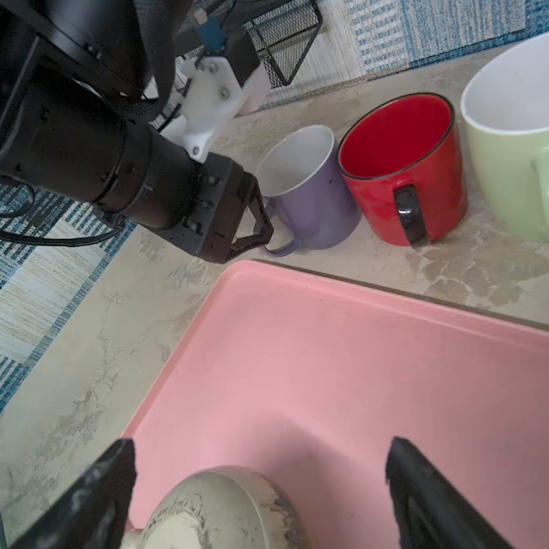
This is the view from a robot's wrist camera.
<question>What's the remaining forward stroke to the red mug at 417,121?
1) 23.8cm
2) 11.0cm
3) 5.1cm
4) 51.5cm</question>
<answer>1)</answer>
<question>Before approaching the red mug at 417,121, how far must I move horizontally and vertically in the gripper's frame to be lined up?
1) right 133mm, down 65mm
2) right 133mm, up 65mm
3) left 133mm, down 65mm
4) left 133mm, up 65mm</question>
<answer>2)</answer>
